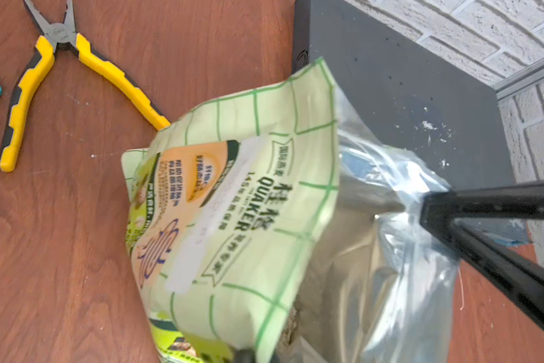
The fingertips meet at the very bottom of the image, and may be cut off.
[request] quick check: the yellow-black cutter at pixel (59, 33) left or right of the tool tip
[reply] Left
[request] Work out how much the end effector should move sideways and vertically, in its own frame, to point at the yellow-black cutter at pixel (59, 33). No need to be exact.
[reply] Left 190 mm, up 63 mm
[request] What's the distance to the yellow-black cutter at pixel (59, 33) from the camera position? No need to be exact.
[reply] About 308 mm
